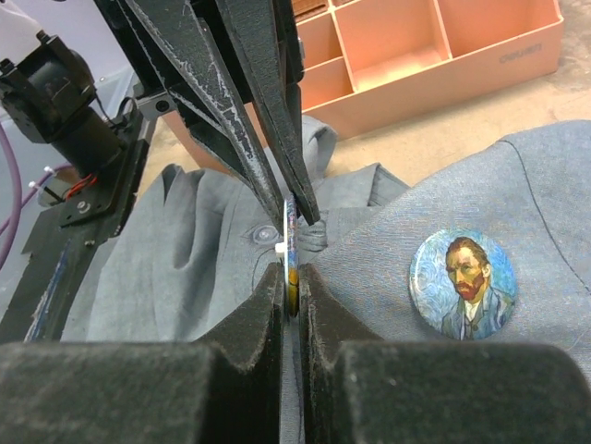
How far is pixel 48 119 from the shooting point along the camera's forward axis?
402 millimetres

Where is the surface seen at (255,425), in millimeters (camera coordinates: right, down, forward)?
(-6, 29, 57)

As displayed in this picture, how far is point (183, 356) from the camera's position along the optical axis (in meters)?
0.033

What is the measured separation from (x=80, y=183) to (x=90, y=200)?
4.3 centimetres

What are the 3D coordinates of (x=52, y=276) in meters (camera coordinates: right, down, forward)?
(-0.239, 0.053, 0.391)

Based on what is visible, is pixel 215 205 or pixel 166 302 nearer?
pixel 166 302

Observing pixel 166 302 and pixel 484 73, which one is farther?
pixel 484 73

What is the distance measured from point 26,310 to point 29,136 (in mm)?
184

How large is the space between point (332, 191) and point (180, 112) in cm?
15.1

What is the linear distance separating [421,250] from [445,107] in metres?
0.223

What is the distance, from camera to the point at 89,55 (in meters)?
0.698

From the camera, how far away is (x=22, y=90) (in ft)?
1.227

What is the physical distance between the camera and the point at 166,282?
28.9 centimetres

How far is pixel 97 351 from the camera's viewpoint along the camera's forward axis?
3.3cm

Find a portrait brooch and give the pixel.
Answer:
[464,282]

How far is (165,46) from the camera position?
4.94 inches

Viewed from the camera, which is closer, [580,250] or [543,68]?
[580,250]

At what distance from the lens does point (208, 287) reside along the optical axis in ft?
0.947
